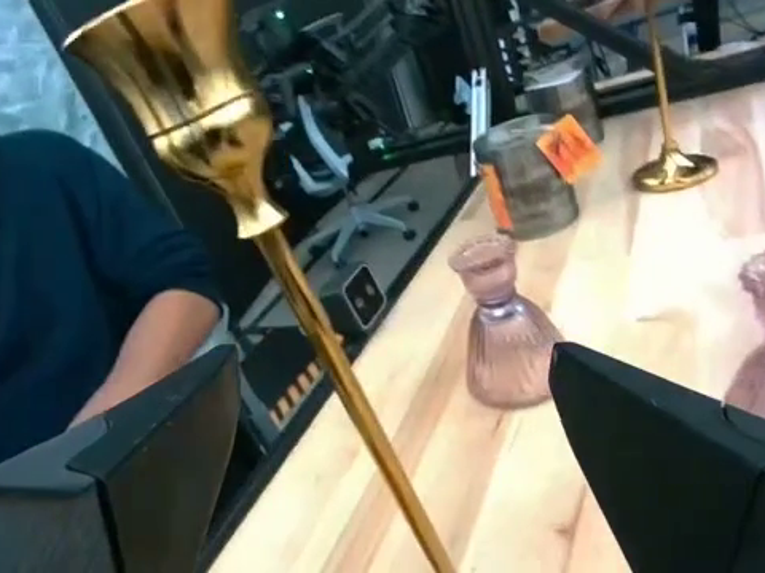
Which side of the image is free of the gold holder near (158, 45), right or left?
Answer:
right
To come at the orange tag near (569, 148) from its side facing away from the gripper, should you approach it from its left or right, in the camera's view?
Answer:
right
